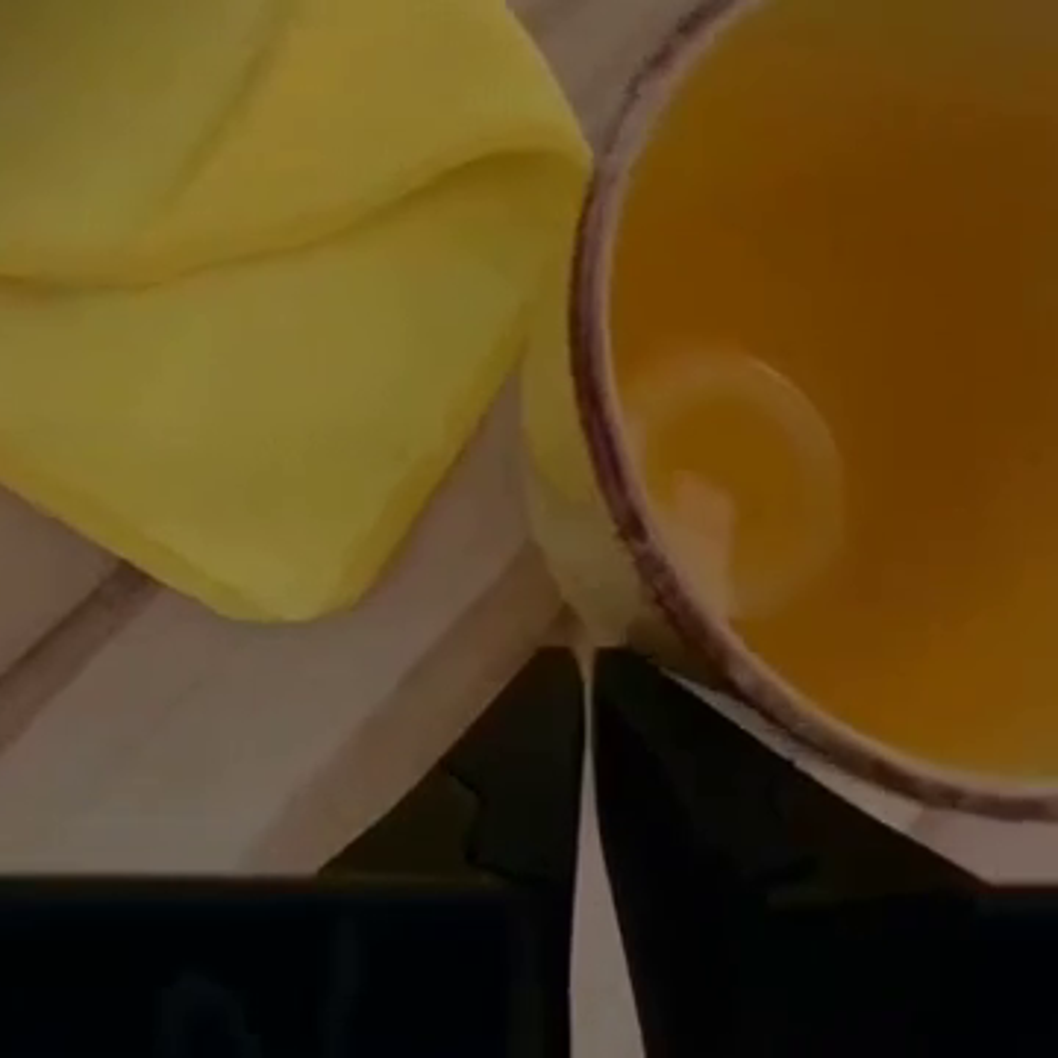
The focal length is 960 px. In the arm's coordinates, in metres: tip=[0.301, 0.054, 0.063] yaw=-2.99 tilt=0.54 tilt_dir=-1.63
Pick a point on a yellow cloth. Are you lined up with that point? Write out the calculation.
Yellow cloth: pixel (116, 251)
Where the gripper would land: (600, 705)
Gap right in the picture: about -0.072 m
Gap up in the picture: about 0.077 m
Picture right, in the arm's axes = (cos(yaw), sin(yaw)) = (cos(-2.99), sin(-2.99)) = (-0.989, -0.151)
Picture up, in the arm's axes = (-sin(yaw), cos(yaw)) = (0.151, -0.989)
Move = gap right * picture right + gap up * picture up = -0.072 * (-0.989, -0.151) + 0.077 * (0.151, -0.989) = (0.083, -0.065) m
New position = tip + move = (0.301, 0.054) + (0.083, -0.065) = (0.384, -0.011) m
Length of the move = sqrt(0.083^2 + (-0.065)^2) = 0.105 m
Lined up (within 0.02 m)? 0.105 >= 0.02, so no
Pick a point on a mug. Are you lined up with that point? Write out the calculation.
Mug: pixel (985, 380)
Where the gripper would land: (600, 705)
Gap right in the picture: about 0.057 m
Gap up in the picture: about 0.045 m
Picture right, in the arm's axes = (cos(yaw), sin(yaw)) = (cos(-2.99), sin(-2.99)) = (-0.989, -0.151)
Picture up, in the arm's axes = (-sin(yaw), cos(yaw)) = (0.151, -0.989)
Move = gap right * picture right + gap up * picture up = 0.057 * (-0.989, -0.151) + 0.045 * (0.151, -0.989) = (-0.050, -0.053) m
New position = tip + move = (0.301, 0.054) + (-0.050, -0.053) = (0.251, 0.001) m
Length of the move = sqrt((-0.050)^2 + (-0.053)^2) = 0.073 m
Lined up (within 0.02 m)? 0.073 >= 0.02, so no
